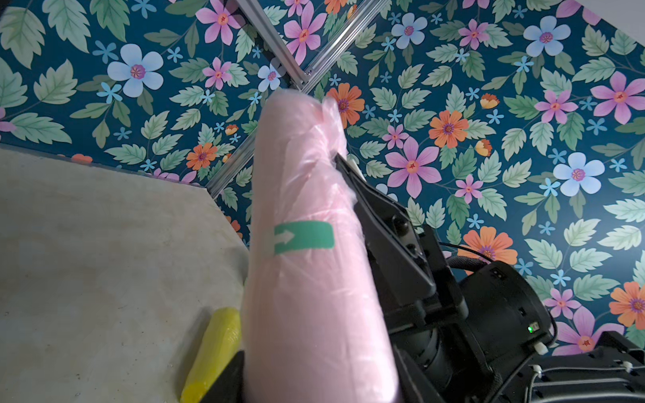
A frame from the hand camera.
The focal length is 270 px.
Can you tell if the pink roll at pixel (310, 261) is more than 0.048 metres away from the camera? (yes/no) Yes.
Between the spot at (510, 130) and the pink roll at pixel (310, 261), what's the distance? They're about 73.0 centimetres apart.
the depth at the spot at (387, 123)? It's roughly 71.9 centimetres from the lens.
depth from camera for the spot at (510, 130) Depth: 63.4 centimetres.
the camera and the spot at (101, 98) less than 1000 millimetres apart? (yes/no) Yes.
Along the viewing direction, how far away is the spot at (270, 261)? Its depth is about 8.9 centimetres.
